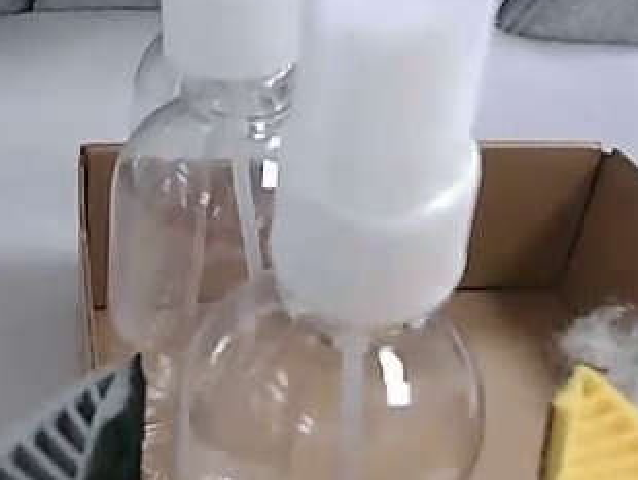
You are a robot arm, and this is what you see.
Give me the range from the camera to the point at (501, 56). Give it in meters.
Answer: 0.463 m
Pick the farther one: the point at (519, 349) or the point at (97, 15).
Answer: The point at (97, 15)
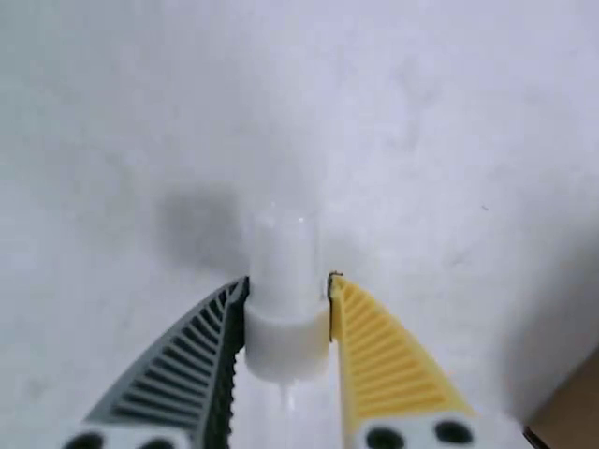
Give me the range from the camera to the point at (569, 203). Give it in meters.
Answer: 0.160 m
